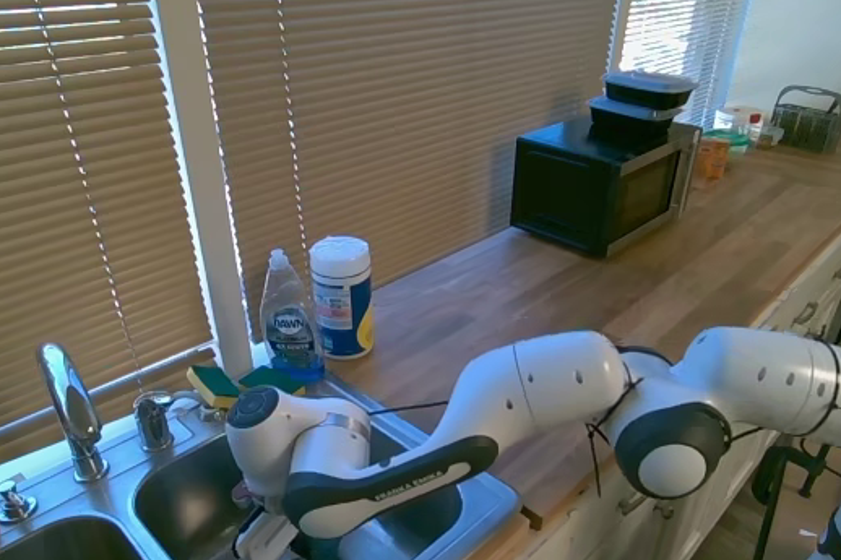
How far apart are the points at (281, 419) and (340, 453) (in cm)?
8.4
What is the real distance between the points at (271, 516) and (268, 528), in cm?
1.5
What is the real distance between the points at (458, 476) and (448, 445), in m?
0.04
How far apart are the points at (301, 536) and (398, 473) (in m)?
0.33
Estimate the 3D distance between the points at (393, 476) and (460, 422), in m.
0.10
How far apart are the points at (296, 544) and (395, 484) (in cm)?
31.9
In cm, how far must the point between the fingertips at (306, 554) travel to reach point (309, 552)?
1.9
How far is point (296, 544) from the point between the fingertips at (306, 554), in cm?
6.6
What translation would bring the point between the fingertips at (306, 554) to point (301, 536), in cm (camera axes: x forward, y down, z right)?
-5.0, -4.5, -0.1
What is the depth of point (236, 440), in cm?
80.1
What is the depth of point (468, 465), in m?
0.73
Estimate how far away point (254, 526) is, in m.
0.88
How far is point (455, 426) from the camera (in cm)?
73.1
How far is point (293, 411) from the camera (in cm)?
80.5
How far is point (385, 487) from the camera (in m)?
0.73
